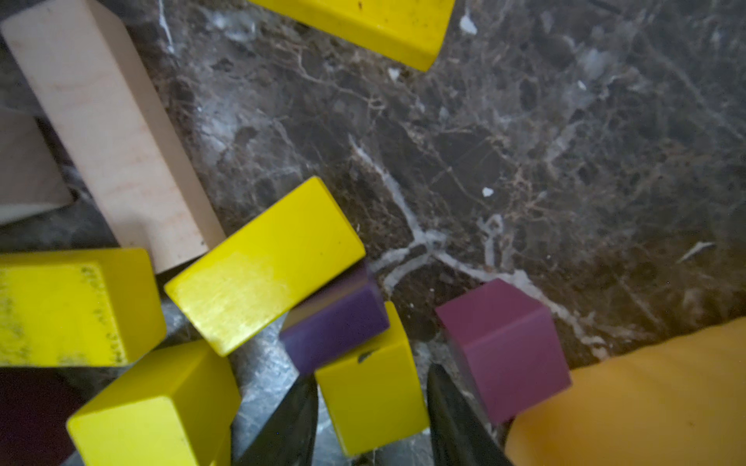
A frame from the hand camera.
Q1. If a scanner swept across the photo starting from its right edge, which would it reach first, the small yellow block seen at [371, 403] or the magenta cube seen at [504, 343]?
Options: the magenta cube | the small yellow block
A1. the magenta cube

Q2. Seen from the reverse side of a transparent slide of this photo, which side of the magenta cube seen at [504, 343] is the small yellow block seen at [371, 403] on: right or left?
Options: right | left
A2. right

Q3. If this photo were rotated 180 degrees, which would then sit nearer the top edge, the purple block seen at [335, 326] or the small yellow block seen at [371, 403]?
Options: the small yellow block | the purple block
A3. the small yellow block

